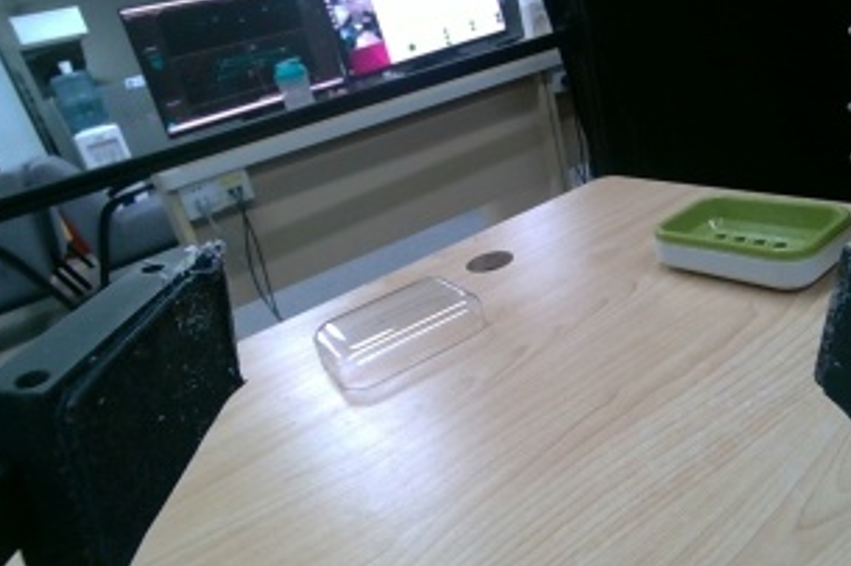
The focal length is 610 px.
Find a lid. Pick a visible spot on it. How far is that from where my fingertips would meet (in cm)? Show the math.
Where the fingertips would meet: at (518, 291), depth ≈ 11.2 cm
Lid: at (403, 330), depth ≈ 53.3 cm
Forward = object depth - fingertip depth = 53.3 - 11.2 = 42.1 cm
Right of the fingertips ≈ -6.1 cm
Down from the fingertips ≈ 5.9 cm
Straight-line distance = √(forward² + right² + down²) = √(42.1² + (-6.1)² + 5.9²) = 42.9 cm
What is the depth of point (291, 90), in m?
1.286
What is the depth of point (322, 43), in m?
1.413
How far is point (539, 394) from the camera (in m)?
0.405
